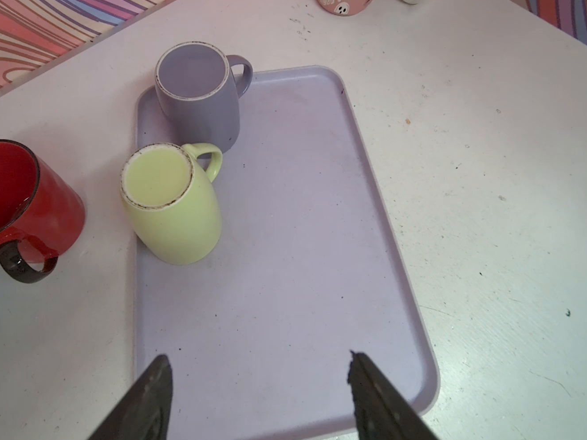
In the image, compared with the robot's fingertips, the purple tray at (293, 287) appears higher.
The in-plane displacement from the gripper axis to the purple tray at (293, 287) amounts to 3.6 cm right and 11.9 cm down.
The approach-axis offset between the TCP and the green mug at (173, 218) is 14.5 cm.
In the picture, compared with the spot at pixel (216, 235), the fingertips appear lower.
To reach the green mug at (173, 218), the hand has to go left.
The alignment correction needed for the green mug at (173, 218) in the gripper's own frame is 6.7 cm left and 2.8 cm down.
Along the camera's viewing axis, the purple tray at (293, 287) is 30.3 cm out.
